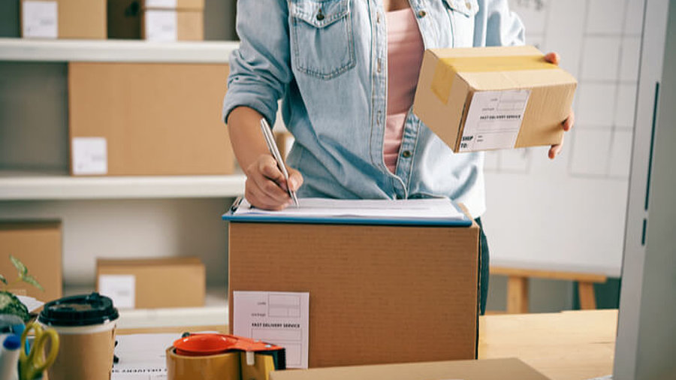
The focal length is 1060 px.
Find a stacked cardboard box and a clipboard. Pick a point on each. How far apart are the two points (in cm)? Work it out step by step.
Stacked cardboard box: at (148, 119), depth: about 271.7 cm
Clipboard: at (346, 219), depth: about 133.8 cm
Gap across the image: about 54.4 cm
Depth gap = 271.7 - 133.8 = 137.9 cm
Total distance = sqrt(gap across the image^2 + depth gap^2) = sqrt(54.4^2 + 137.9^2) = 148.2 cm
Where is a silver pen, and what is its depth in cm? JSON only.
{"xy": [277, 156], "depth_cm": 146.2}
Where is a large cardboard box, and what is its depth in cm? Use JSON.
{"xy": [368, 287], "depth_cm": 134.9}
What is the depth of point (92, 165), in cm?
272.1
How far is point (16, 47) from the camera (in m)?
2.622
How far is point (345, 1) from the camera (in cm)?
166.8
